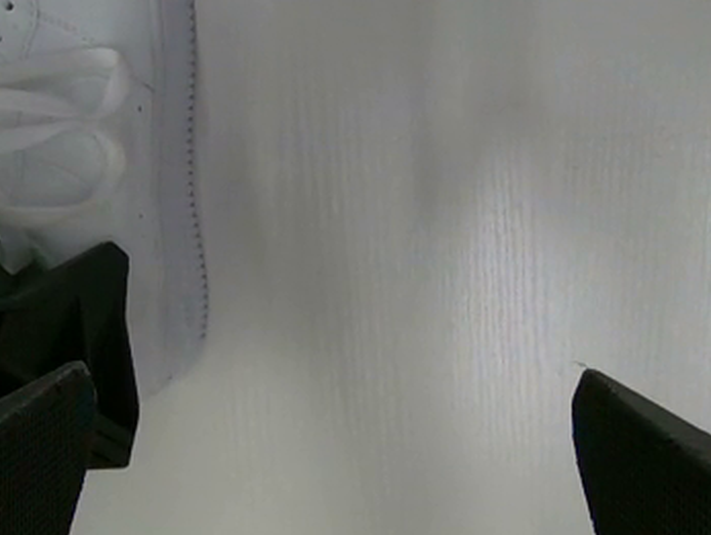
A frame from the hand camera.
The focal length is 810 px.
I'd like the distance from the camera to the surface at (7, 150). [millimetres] 275 mm
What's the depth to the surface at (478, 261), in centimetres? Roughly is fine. 33 cm
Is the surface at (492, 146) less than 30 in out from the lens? Yes
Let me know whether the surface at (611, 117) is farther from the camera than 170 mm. Yes
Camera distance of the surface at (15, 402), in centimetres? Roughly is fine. 12 cm
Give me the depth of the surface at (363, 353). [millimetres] 359 mm
